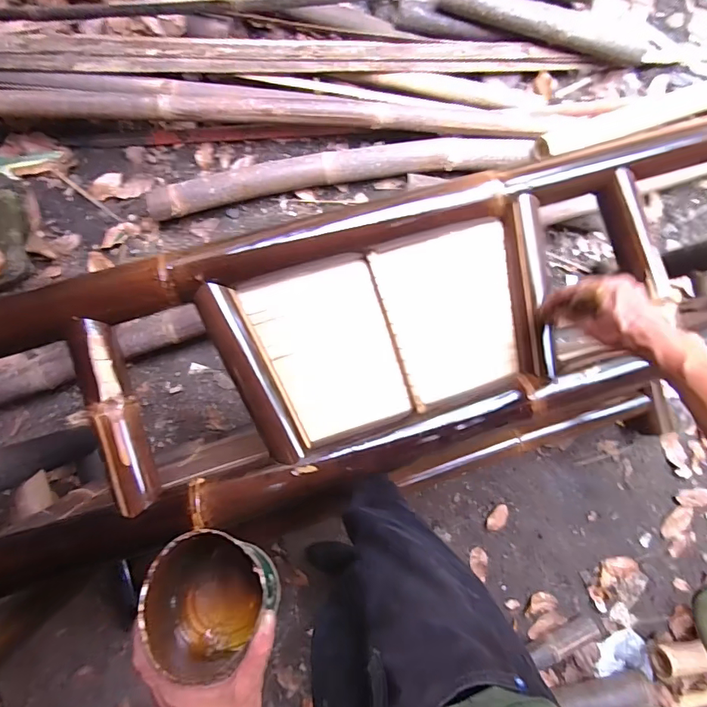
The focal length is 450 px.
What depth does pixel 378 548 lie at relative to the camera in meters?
0.68

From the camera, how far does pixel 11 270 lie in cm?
104.6

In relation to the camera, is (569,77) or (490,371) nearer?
(490,371)

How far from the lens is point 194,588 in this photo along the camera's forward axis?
44.1cm

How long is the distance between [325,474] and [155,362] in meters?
0.72

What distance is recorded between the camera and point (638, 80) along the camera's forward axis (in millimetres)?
1234

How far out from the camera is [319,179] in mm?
1094

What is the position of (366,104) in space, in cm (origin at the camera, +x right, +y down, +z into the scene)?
(3.3, -60.5, 108.5)

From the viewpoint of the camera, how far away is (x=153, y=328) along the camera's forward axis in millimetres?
1034

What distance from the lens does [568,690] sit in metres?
1.22

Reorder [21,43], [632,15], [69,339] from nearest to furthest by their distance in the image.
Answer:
[69,339], [21,43], [632,15]

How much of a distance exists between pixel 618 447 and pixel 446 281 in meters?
0.94

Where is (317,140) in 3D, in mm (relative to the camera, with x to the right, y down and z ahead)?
(-92, -542, 1139)

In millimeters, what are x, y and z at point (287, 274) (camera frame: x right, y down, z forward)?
(-95, -113, 641)

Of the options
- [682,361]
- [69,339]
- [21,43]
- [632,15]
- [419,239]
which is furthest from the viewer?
[632,15]

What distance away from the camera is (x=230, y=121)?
1052 millimetres

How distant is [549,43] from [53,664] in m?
1.98

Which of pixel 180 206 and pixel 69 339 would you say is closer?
pixel 69 339

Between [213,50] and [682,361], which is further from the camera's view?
[213,50]

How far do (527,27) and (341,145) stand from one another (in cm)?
52.9

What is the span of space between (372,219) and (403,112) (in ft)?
1.99

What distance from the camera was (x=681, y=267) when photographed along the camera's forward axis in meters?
0.92

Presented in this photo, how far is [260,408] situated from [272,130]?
80.1 centimetres
